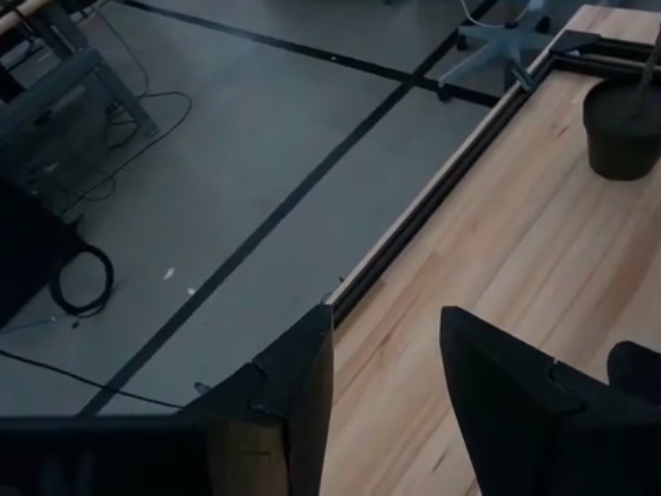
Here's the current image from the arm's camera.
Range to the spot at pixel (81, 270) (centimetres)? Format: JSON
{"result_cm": 210.0}
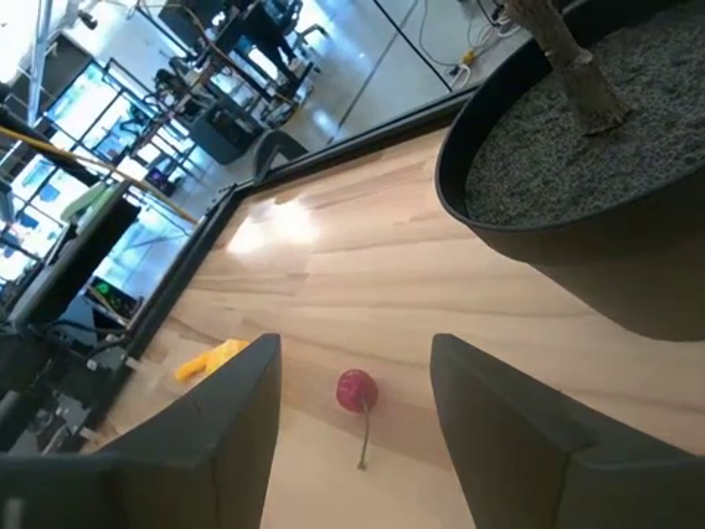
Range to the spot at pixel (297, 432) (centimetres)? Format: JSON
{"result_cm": 32.6}
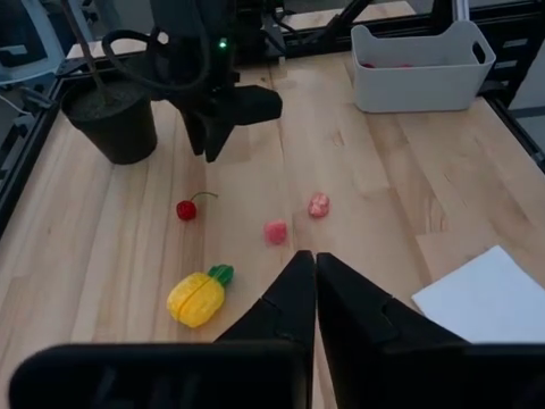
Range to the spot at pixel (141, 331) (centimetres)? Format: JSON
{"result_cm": 39.1}
